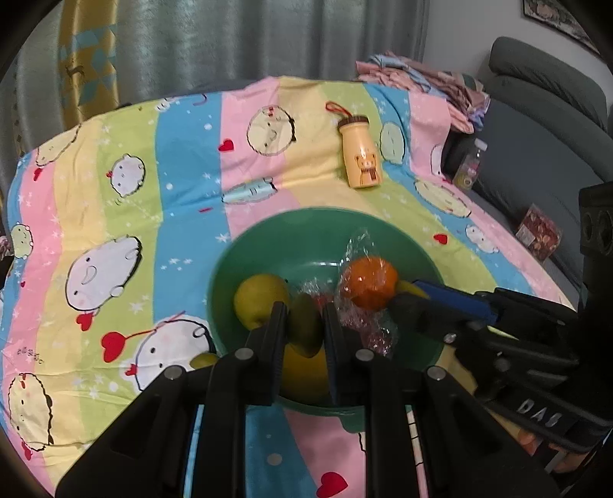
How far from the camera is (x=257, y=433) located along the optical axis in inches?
6.13

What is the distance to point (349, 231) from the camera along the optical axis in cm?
26.4

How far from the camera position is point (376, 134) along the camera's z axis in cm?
45.9

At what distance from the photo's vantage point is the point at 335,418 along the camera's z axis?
0.169m

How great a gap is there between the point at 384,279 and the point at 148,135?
16.82 inches

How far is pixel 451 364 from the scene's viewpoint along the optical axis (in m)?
0.199

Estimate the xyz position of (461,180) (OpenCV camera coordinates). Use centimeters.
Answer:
(44.3, -20.1, 55.0)

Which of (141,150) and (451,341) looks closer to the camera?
(451,341)

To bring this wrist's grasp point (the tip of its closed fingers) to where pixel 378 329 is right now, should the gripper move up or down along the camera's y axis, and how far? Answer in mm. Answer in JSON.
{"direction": "down", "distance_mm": 39}

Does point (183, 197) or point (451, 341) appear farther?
point (183, 197)

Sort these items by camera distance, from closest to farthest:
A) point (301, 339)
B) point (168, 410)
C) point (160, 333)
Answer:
point (168, 410)
point (301, 339)
point (160, 333)

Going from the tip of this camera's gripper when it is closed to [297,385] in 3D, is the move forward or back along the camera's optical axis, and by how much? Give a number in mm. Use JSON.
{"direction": "forward", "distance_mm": 28}

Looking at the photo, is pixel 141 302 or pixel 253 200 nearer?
pixel 141 302

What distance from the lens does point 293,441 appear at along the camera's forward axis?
0.153 metres

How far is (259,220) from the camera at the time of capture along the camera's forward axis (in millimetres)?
356

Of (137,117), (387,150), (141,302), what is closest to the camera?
(141,302)

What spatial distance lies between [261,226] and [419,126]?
0.516 meters

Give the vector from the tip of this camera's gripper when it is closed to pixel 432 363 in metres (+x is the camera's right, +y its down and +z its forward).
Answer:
(0.089, 0.045, 0.005)

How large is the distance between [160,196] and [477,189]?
810 millimetres

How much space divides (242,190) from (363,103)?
0.328m

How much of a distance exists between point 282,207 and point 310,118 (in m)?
0.193

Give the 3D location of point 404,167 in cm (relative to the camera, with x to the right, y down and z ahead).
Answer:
(24.7, -21.1, 53.7)

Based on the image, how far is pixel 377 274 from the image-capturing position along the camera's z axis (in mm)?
225

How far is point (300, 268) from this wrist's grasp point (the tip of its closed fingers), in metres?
0.149

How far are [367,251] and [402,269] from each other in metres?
0.044

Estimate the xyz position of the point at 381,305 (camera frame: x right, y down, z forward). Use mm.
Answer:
(72, 53, 217)

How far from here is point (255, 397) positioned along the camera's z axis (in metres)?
0.067
